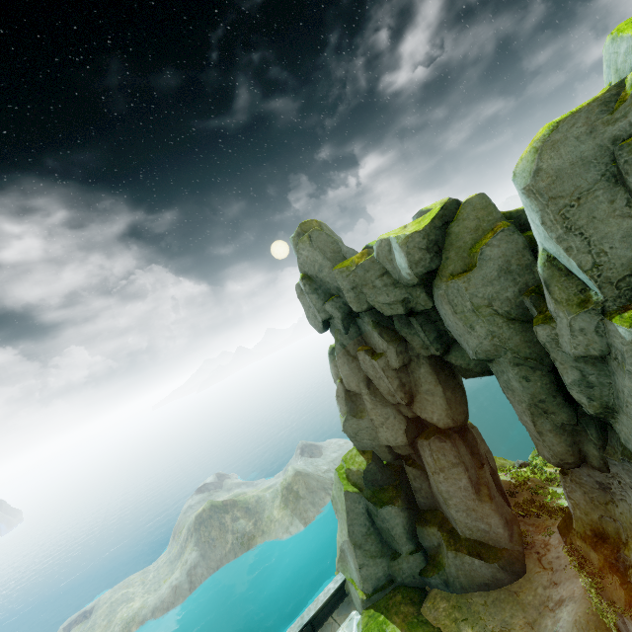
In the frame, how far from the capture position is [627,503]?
30.5 ft

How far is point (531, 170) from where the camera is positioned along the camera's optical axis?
6645 mm

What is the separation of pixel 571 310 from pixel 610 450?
542cm

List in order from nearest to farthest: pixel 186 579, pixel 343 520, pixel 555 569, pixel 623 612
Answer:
pixel 623 612
pixel 555 569
pixel 343 520
pixel 186 579

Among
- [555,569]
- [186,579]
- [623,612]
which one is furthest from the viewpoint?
[186,579]

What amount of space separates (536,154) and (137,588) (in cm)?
6791

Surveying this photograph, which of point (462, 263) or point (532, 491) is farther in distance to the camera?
point (532, 491)

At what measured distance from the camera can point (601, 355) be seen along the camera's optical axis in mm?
6945

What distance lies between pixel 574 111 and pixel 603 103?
45cm

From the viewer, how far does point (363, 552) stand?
17172 mm

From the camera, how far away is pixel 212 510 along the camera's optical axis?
4938cm

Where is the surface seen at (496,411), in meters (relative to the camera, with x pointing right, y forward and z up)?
(38.96, 68.31, -20.60)

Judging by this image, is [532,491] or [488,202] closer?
[488,202]

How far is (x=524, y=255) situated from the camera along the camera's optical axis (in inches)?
374

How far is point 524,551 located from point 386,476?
7.11 meters

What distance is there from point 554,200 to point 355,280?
785cm

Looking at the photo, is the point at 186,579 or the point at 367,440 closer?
the point at 367,440

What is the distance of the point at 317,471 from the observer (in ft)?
175

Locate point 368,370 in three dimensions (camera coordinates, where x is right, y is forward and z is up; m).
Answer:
(2.80, 16.75, -2.91)

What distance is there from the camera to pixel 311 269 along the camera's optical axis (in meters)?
17.5

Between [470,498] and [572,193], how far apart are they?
14.9 meters

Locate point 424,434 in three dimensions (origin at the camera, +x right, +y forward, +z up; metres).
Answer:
(5.76, 16.84, -6.34)

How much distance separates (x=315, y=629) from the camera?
17297 mm
